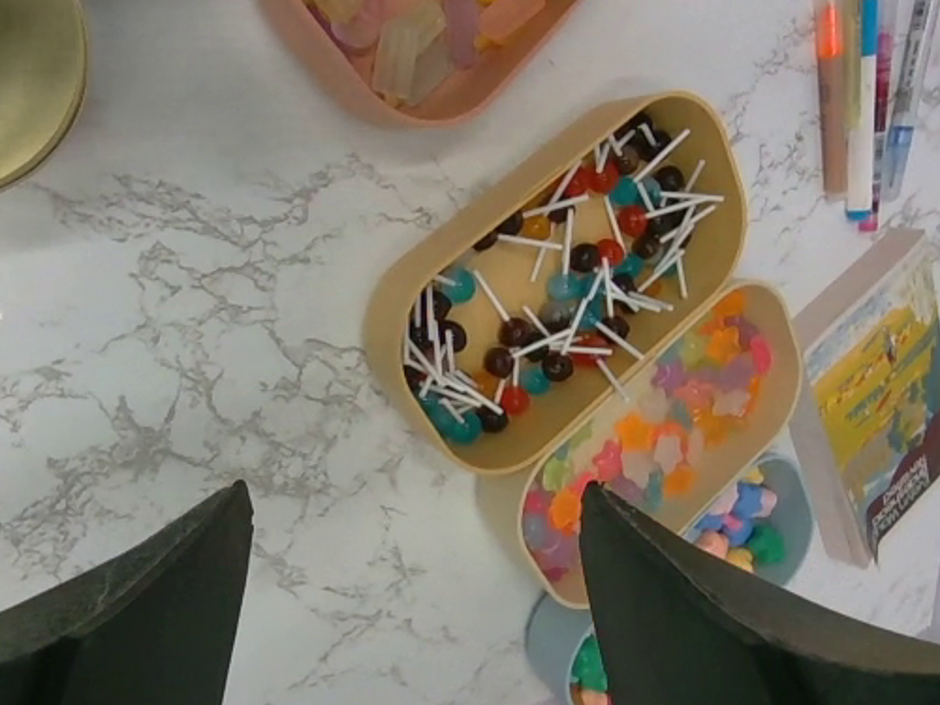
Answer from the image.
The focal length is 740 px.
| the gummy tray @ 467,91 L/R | Right |
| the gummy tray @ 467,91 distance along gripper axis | 0.202 m |
